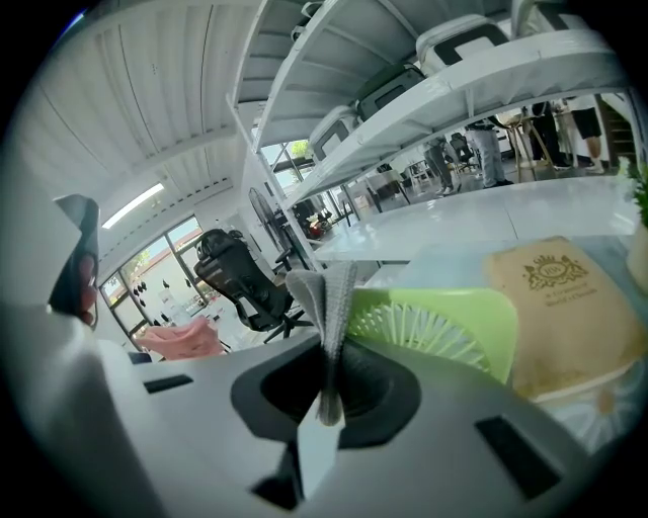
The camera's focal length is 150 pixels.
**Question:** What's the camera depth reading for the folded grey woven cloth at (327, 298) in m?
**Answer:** 0.10m

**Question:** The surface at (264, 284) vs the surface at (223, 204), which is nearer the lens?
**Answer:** The surface at (264, 284)

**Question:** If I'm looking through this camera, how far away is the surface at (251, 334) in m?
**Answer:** 1.83m

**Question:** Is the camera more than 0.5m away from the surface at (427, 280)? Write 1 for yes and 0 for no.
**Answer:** 0

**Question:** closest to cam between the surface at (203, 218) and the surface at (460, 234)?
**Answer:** The surface at (460, 234)

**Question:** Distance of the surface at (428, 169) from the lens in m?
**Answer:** 3.21m

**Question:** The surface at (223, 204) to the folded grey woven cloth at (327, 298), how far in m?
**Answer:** 4.22m

